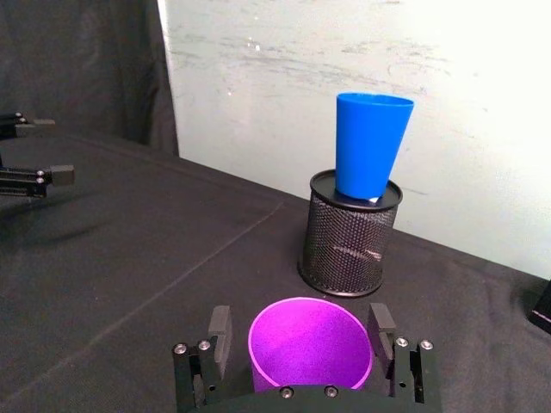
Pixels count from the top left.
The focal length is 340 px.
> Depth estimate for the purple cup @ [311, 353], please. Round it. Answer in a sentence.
In this image, the depth of the purple cup @ [311, 353] is roughly 21cm.
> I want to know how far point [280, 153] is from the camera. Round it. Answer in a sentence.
The distance between the lens and point [280, 153] is 84cm.
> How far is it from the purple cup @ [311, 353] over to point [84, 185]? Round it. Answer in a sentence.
The real-world distance between the purple cup @ [311, 353] and point [84, 185] is approximately 43cm.
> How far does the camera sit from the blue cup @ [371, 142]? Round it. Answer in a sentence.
The blue cup @ [371, 142] lies at roughly 27cm from the camera.
